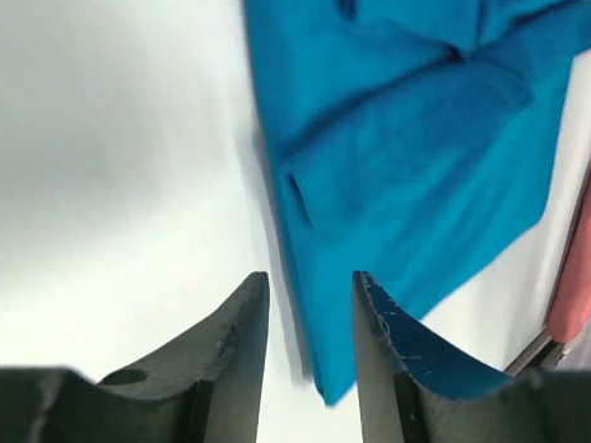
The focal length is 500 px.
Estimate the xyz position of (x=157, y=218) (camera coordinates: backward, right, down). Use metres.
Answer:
(-0.178, -0.049, -0.001)

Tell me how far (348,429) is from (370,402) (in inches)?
10.39

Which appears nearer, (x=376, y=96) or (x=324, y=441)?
(x=376, y=96)

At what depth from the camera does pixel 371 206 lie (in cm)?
23.1

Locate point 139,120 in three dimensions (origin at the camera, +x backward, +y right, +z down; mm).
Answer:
(-160, -50, -32)

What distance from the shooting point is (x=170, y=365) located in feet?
0.27

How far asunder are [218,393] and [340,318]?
0.630 feet

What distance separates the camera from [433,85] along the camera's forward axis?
0.24m

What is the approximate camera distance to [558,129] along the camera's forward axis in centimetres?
35.3

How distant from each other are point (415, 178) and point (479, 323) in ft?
0.81

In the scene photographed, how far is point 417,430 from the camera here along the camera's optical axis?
6.1 cm

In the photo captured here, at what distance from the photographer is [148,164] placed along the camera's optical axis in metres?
0.17

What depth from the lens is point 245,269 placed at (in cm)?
21.7

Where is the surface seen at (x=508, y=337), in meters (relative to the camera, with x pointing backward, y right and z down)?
(-0.520, 0.228, 0.124)

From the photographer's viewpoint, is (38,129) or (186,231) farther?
(186,231)

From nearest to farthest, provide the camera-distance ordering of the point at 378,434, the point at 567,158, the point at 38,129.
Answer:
the point at 378,434
the point at 38,129
the point at 567,158

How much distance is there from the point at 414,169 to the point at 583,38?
6.42 inches

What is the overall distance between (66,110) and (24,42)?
0.067 ft

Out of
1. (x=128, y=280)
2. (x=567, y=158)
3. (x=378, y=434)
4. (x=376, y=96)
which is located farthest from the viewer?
(x=567, y=158)

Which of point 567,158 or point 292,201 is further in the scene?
point 567,158

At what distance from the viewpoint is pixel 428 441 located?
55 millimetres

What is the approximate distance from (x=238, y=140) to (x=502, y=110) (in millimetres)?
160

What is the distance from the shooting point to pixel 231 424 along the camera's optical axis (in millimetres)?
88
